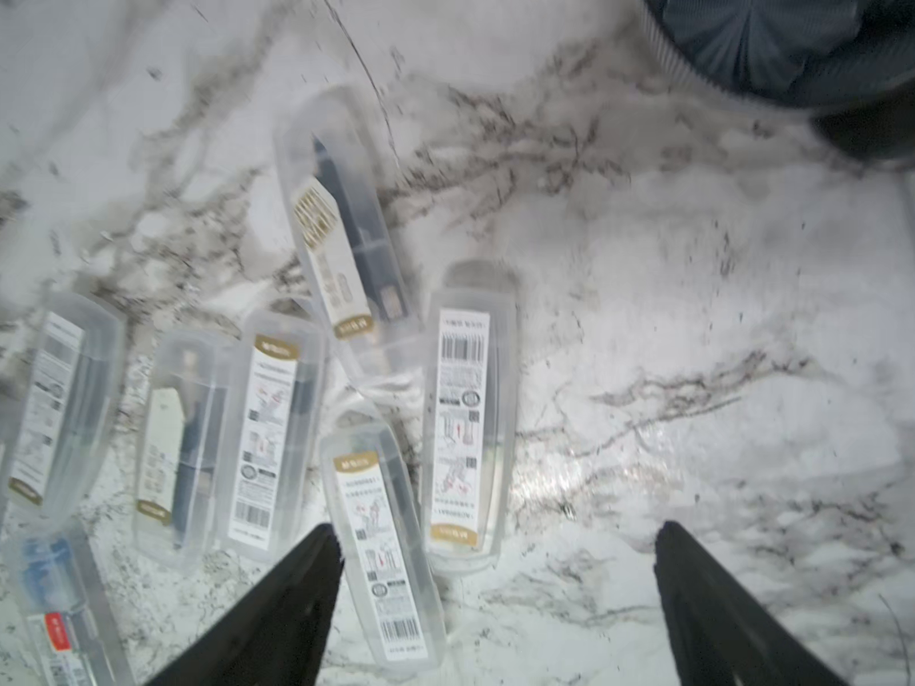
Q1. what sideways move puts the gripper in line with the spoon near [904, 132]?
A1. 15.3 cm to the right.

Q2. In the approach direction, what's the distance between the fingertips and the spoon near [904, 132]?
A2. Roughly 9.9 cm.

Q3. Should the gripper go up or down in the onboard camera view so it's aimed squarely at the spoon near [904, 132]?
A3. Up.

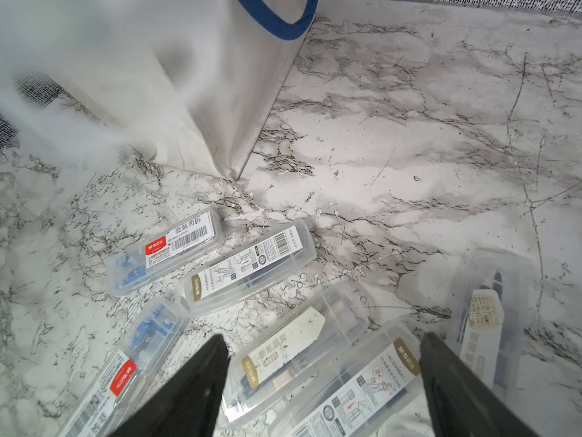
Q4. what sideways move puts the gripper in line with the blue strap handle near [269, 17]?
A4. 5.3 cm to the left.

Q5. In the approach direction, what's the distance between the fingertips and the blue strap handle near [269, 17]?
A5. Roughly 22.2 cm.

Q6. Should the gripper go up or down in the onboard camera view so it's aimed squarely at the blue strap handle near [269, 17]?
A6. Up.

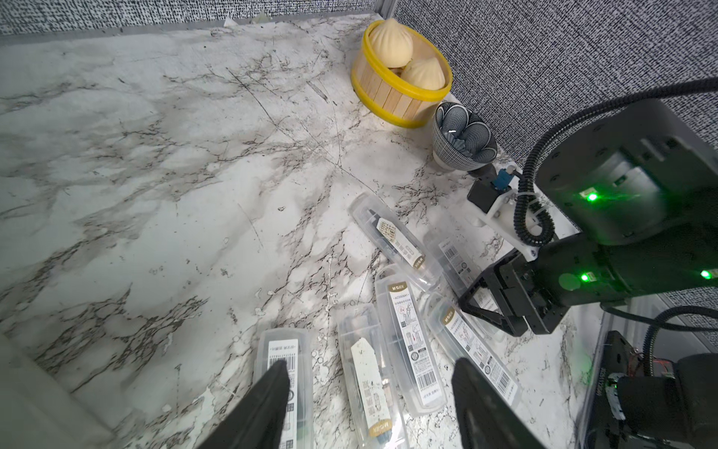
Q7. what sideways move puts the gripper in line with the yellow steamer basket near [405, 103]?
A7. 6.1 cm to the right.

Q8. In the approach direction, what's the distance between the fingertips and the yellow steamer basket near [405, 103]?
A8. Roughly 36.6 cm.

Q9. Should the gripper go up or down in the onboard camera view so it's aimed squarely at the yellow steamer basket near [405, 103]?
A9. Up.

